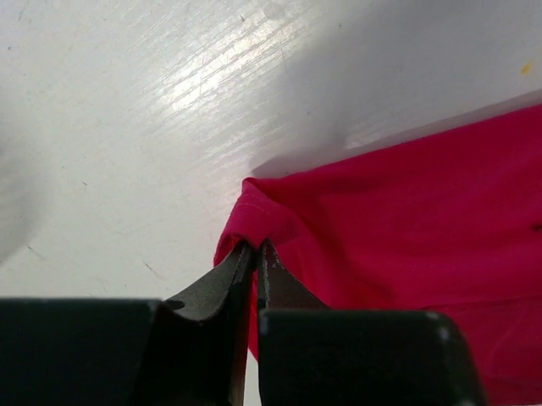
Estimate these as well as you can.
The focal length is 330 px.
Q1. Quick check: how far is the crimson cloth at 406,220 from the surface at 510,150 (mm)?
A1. ~52 mm

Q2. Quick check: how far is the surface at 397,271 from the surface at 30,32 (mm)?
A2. ~213 mm

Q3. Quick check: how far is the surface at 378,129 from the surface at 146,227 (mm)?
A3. ~143 mm

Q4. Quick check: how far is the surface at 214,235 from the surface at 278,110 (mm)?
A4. ~84 mm

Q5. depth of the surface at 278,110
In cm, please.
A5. ~15.2 cm

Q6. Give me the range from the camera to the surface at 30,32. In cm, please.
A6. ~15.0 cm

